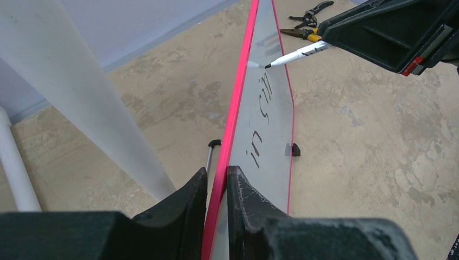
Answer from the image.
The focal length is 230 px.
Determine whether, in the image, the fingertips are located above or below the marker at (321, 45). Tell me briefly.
The fingertips appear below the marker at (321, 45) in the image.
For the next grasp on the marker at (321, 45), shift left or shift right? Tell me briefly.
Right, that's it.
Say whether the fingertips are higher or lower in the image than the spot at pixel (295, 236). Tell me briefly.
The fingertips are higher in the image.
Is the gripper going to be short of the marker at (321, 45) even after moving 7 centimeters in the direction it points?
Yes
